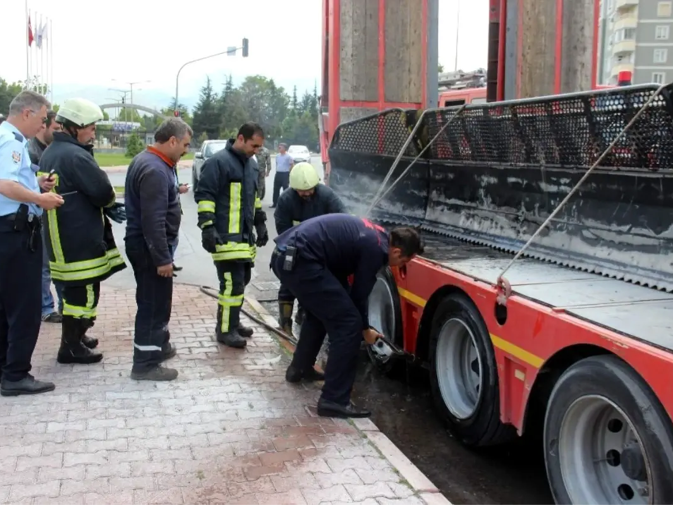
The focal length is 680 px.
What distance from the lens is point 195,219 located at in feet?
49.7

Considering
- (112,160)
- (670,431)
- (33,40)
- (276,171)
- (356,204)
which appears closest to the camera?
(670,431)

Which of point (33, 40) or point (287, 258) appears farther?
point (33, 40)

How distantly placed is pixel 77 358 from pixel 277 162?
41.6 feet

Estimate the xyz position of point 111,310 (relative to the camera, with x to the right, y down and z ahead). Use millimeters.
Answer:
(-2220, 568, 6703)

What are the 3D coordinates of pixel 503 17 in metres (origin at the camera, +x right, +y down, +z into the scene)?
(1.63, -2.29, 6.66)

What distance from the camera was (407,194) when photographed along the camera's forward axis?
6.23 m

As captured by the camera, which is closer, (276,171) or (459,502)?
(459,502)

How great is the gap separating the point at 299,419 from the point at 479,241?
6.70 feet

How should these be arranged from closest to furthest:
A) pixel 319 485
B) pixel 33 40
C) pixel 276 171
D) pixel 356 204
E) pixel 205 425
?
pixel 319 485, pixel 205 425, pixel 356 204, pixel 276 171, pixel 33 40

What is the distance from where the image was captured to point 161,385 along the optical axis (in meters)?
4.59

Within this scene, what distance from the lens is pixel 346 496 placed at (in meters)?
3.21

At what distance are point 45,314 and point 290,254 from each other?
3.06 m

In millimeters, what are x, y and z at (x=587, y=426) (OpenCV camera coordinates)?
(1092, 759, 2987)

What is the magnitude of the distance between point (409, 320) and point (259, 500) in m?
2.02

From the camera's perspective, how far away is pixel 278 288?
27.8 ft

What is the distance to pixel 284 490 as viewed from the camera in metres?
3.24

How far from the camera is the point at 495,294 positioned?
3.58m

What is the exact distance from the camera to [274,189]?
58.1 ft

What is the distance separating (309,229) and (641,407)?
2.22 metres

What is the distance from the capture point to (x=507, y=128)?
4.74 meters

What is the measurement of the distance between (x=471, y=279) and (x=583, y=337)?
1.11 m

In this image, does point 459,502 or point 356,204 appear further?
point 356,204
